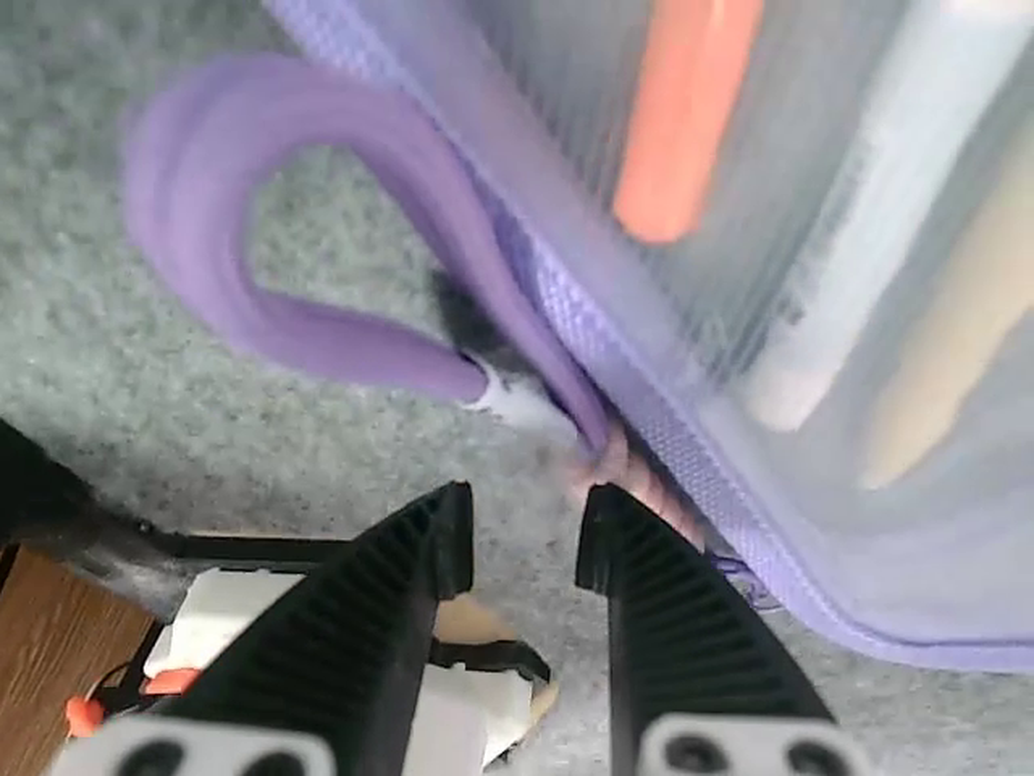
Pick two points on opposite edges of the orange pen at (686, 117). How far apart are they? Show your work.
Actual span ≈ 1.3 cm
Edges: (634, 104), (726, 127)
Span in the image = √((726 − 634)² + (127 − 104)²) = 95 px
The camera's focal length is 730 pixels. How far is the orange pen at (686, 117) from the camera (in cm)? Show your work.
Depth = focal length × actual span ÷ span in the image = 730 × 1.3 ÷ 95 = 10.0 cm
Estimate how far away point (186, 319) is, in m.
0.136
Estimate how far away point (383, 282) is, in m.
0.123
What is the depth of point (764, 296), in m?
0.114
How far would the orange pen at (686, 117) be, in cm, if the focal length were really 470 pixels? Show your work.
Depth = focal length × actual span ÷ span in the image = 470 × 1.3 ÷ 95 = 6.4 cm
